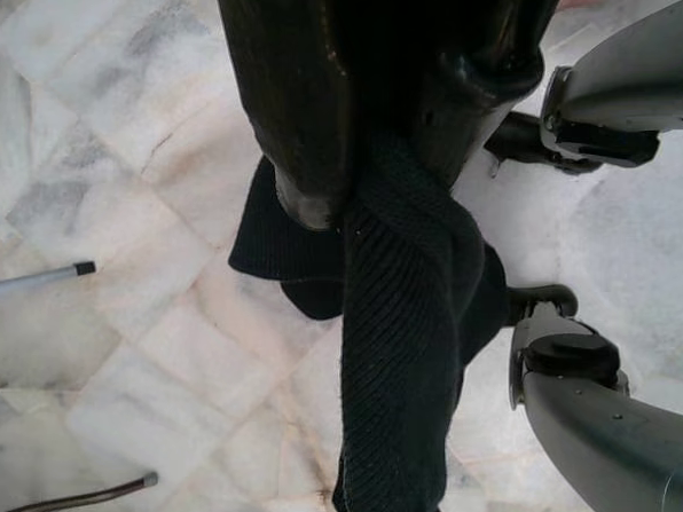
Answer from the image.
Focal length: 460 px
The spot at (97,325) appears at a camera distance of 0.905m.
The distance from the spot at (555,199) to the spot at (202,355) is 0.693m.
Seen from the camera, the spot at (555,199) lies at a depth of 0.730m.
